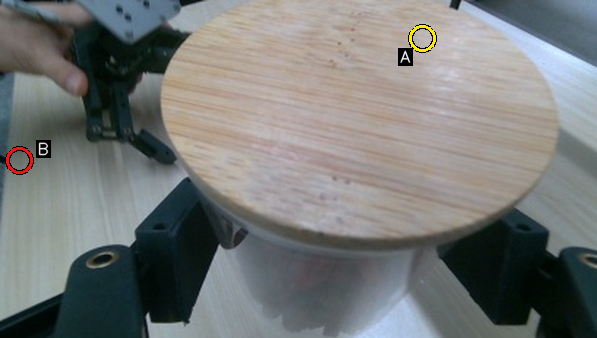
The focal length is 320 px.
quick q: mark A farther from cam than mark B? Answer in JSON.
{"answer": false}
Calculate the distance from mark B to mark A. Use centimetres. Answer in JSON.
{"answer_cm": 38.3}
